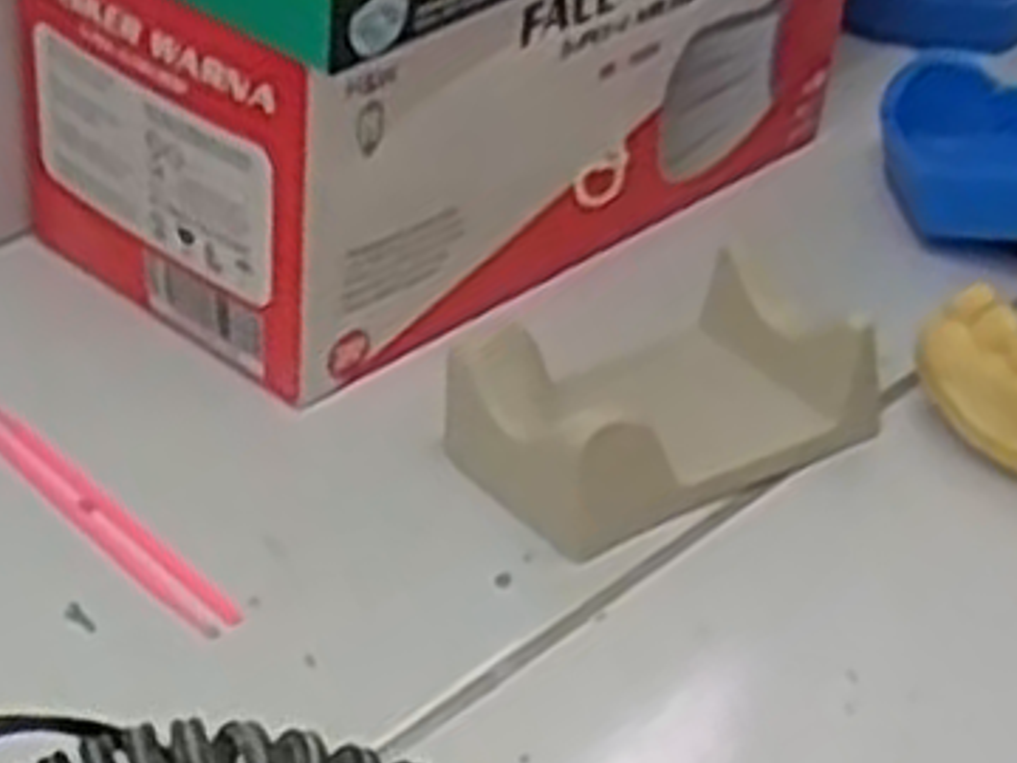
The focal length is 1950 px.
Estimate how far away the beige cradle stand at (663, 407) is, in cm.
43.5
